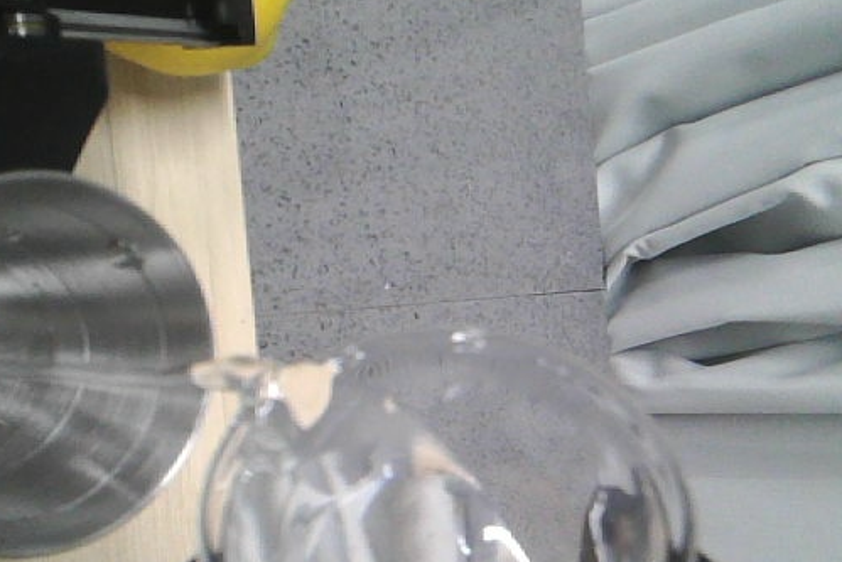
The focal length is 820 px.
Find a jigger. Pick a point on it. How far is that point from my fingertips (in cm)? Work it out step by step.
Where the fingertips would meet: pixel (450, 552), depth ≈ 11.7 cm
Jigger: pixel (39, 282), depth ≈ 12.0 cm
Ahead = object depth − fingertip depth = 12.0 − 11.7 = 0.3 cm
Right of the fingertips ≈ -5.9 cm
Down from the fingertips ≈ -3.8 cm
Total distance = √(ahead² + right² + down²) = √(0.3² + (-5.9)² + (-3.8)²) = 7.0 cm
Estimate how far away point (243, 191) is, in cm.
30.7
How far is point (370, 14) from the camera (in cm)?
37.4
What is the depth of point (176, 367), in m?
0.119
